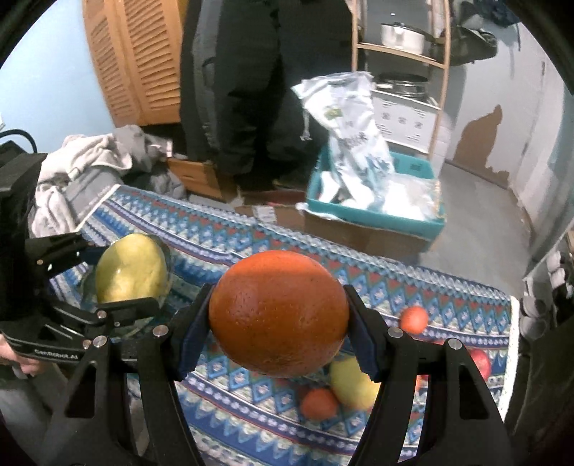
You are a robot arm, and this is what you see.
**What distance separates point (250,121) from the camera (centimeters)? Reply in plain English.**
Along the camera's viewing axis, point (250,121) is 54.8 centimeters out.

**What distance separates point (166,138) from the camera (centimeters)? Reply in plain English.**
Along the camera's viewing axis, point (166,138) is 96.9 centimeters out.

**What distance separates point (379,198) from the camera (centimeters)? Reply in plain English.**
Along the camera's viewing axis, point (379,198) is 50.1 centimeters out.

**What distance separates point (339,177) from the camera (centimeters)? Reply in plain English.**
Along the camera's viewing axis, point (339,177) is 54.9 centimeters out.

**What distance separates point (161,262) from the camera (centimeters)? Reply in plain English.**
Along the camera's viewing axis, point (161,262) is 16.3 centimeters out.

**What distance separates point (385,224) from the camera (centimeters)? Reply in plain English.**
Along the camera's viewing axis, point (385,224) is 47.0 centimeters out.

